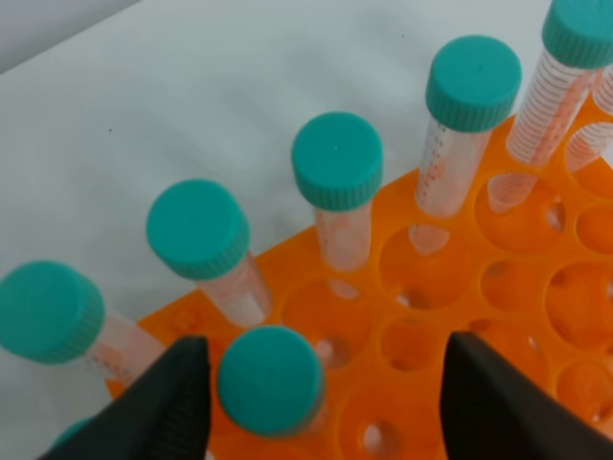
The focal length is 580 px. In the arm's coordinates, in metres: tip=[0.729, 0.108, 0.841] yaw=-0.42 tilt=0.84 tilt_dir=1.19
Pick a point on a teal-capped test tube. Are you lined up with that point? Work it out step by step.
Teal-capped test tube: at (268, 379)
Spot straight below the gripper: (328, 375)
Gap right in the picture ~ -0.010 m
Gap up in the picture ~ -0.004 m
Picture right, in the arm's axes = (cos(yaw), sin(yaw)) = (cos(-0.42), sin(-0.42)) = (0.913, -0.408)
Picture up, in the arm's axes = (-sin(yaw), cos(yaw)) = (0.408, 0.913)
Move = gap right * picture right + gap up * picture up = -0.010 * (0.913, -0.408) + (-0.004) * (0.408, 0.913) = (-0.011, 0.000) m
Goal = tip + move = (0.729, 0.108) + (-0.011, 0.000) = (0.718, 0.108) m
Length of the move = sqrt((-0.011)**2 + 0.000**2) = 0.011 m
Lined up (within 0.02 m)? 0.011 < 0.02, so yes
